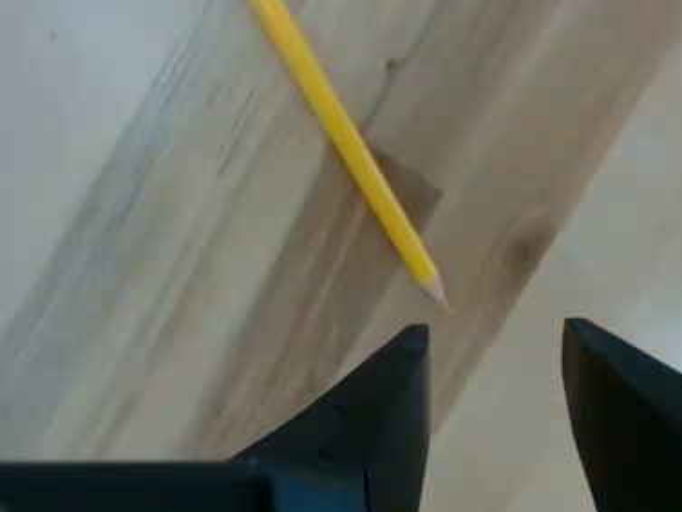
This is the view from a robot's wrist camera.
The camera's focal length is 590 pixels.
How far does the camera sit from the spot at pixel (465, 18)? It's 17.4 centimeters away.
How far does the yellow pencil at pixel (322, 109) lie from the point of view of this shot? The camera is 17.2 centimeters from the yellow pencil at pixel (322, 109).
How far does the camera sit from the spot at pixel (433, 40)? Roughly 17.4 centimeters from the viewpoint.
